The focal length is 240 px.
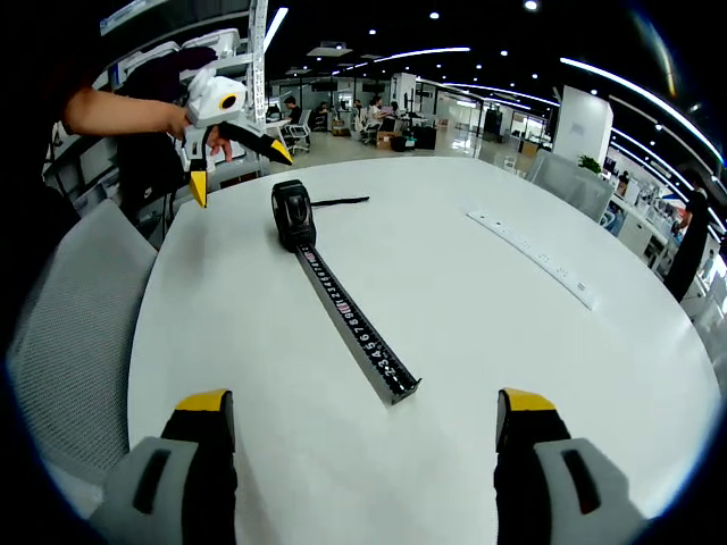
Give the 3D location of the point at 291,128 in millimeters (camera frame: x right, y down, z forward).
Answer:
(-1471, -2915, 3763)

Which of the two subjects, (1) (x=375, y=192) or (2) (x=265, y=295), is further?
(1) (x=375, y=192)

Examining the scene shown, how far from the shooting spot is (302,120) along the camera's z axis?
3793 mm

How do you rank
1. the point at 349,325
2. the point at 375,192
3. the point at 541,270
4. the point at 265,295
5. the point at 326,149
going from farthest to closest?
the point at 326,149
the point at 375,192
the point at 541,270
the point at 265,295
the point at 349,325

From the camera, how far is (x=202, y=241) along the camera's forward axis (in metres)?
0.343

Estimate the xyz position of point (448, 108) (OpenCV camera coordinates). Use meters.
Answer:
(1.937, -4.212, 4.517)

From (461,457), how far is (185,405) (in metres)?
0.180

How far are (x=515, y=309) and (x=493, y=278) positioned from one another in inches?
2.19

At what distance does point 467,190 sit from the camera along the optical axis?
21.83 inches

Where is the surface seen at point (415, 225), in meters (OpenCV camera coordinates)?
(0.077, -0.093, 0.386)

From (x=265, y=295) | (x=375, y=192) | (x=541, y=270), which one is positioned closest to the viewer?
(x=265, y=295)

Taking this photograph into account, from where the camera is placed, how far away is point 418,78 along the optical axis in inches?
178.67

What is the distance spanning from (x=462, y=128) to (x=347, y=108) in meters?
2.990

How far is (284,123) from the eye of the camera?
343.5 cm

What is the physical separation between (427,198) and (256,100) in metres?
0.881

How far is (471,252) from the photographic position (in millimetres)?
335

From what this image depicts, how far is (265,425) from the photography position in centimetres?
15.1

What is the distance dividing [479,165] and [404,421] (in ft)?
3.258

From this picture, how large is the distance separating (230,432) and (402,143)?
506.0 cm

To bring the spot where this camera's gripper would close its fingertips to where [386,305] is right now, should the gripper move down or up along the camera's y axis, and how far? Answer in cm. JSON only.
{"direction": "up", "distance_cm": 3.6}

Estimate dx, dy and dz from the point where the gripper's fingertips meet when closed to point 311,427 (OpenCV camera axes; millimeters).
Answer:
(-47, 49, 29)

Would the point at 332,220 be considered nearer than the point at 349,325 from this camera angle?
No

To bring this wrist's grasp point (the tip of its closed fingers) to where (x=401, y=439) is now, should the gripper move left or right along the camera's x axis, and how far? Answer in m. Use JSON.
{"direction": "right", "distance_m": 0.021}

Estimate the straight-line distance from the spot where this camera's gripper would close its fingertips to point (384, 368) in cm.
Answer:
5.5

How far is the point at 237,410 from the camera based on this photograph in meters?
0.156

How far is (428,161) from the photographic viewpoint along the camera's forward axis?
76.2cm

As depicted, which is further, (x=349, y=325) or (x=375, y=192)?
(x=375, y=192)
